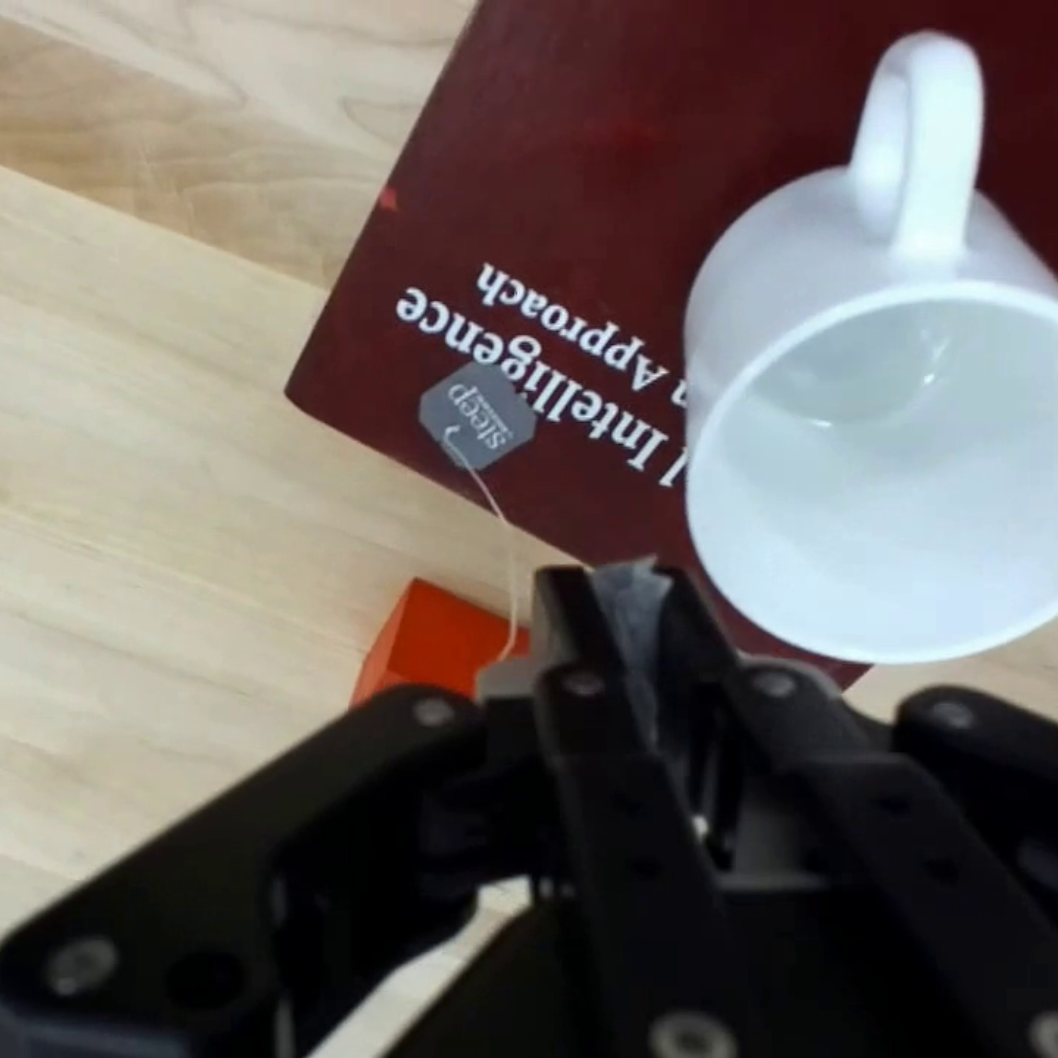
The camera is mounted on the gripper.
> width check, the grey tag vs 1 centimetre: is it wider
Yes.
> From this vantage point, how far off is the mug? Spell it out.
Twenty-four centimetres.
